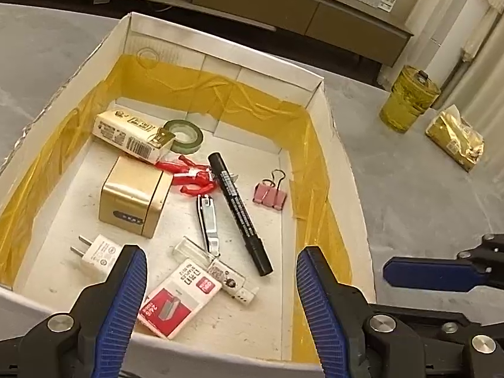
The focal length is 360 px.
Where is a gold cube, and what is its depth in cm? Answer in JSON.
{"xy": [133, 197], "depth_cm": 28.1}
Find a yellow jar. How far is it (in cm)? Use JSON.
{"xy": [409, 103], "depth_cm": 59.0}
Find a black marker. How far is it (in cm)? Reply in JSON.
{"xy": [240, 214], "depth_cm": 34.2}
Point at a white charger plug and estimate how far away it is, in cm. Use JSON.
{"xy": [98, 255], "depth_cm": 26.2}
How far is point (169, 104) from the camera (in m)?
0.418
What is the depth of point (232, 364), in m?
0.144
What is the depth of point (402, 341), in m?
0.068
